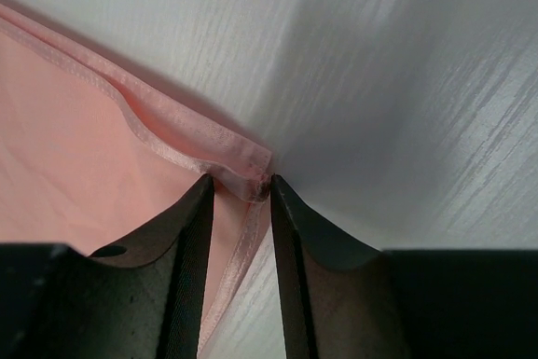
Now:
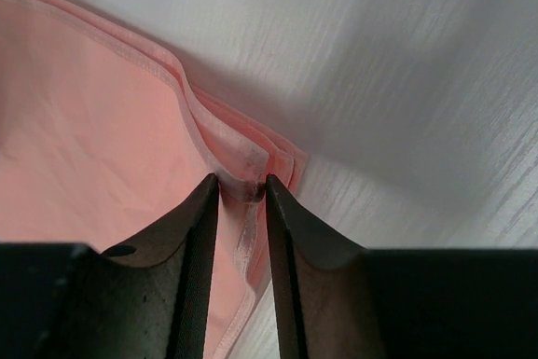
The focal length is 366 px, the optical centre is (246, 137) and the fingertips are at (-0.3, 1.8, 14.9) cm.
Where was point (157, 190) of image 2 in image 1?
[106, 207]
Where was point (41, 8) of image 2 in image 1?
out of view
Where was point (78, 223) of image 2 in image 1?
[18, 235]
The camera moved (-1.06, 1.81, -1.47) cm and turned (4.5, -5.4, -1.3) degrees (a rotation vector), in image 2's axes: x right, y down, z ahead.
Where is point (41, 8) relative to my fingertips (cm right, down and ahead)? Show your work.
In image 1: out of view, so can't triangulate
Depth by eye ~ 21.5 cm
Right of the camera ~ -12.2 cm
Down from the camera ~ -7.7 cm
Offset = (right, down, depth) - fingertips = (-12.2, -7.7, 21.5) - (-0.3, 1.8, 14.9) = (-11.9, -9.5, 6.6) cm
Between the fingers? no
